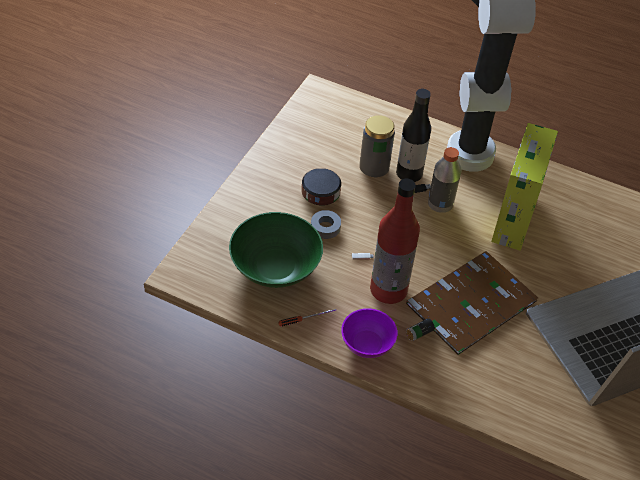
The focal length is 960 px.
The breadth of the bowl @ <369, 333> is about 0.10 m.
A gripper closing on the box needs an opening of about 0.06 m.
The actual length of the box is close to 0.25 m.
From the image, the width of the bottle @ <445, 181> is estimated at 0.05 m.
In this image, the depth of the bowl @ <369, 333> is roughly 1.84 m.
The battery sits 1.83 m from the camera.
